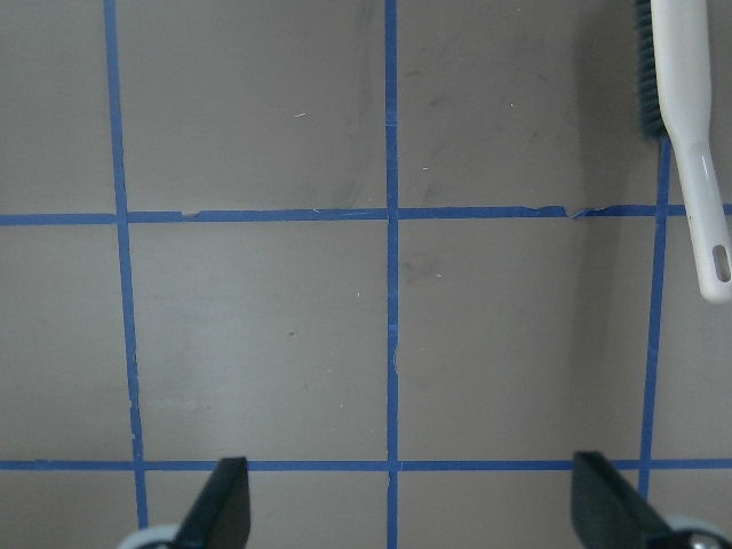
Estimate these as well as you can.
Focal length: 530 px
The 3D distance between the spot at pixel <397, 445> and the spot at pixel <324, 439> comes to 7.0 cm.
Looking through the camera, the spot at pixel <598, 424> is about 49.6 cm away.
The straight-line distance between the spot at pixel <22, 24> and the spot at pixel <126, 74> is 10.0 cm.
The camera is separated from the spot at pixel <126, 74> by 46.1 cm.
The distance of the spot at pixel <598, 424> from the spot at pixel <374, 396> is about 21.1 cm.
The spot at pixel <397, 445> appears at a camera distance of 50.3 cm.
Seen from the camera, the spot at pixel <22, 24> lies at a depth of 45.7 cm.
